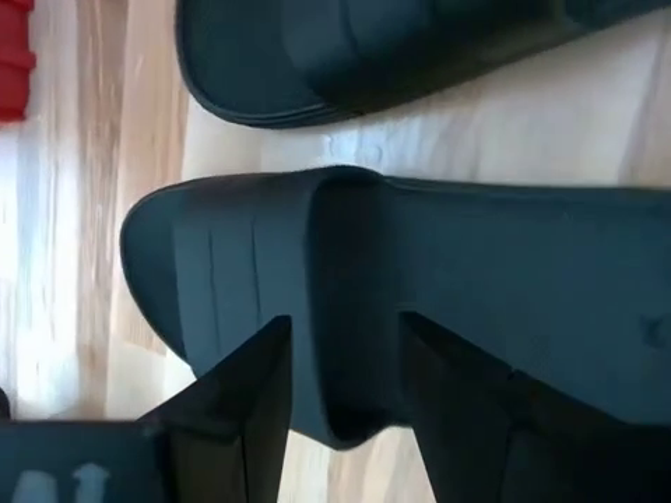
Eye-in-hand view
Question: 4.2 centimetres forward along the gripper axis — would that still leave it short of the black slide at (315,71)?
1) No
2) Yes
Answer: 2

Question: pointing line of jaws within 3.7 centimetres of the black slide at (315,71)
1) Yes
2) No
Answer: 2

